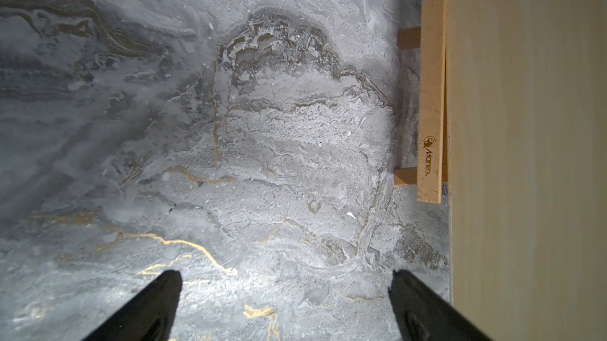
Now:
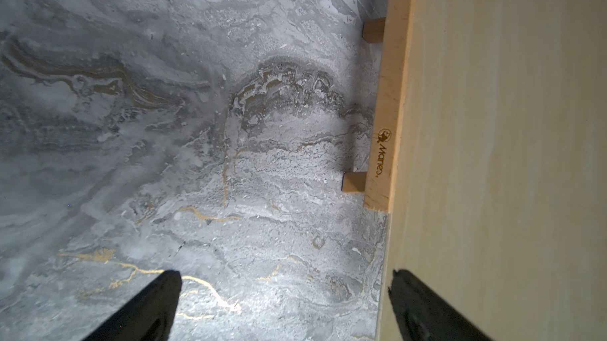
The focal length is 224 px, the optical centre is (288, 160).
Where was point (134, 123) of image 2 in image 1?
[110, 71]
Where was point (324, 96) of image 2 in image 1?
[317, 54]
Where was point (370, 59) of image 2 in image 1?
[363, 18]
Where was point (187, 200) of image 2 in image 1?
[176, 160]
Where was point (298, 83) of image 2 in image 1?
[291, 38]
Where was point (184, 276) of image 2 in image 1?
[177, 240]
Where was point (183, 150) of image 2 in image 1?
[169, 105]
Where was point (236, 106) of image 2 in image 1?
[226, 59]
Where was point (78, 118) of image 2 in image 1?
[43, 61]
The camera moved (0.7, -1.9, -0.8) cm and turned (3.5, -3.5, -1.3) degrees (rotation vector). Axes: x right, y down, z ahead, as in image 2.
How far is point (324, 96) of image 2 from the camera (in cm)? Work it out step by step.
Same point in image 1: (317, 54)
Lens distortion: small, but non-square pixels can throw off triangulation
Depth by eye ≈ 21.6 cm
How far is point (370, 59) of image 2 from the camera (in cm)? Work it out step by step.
Same point in image 1: (363, 18)
Lens distortion: small, but non-square pixels can throw off triangulation
Depth by eye ≈ 24.7 cm
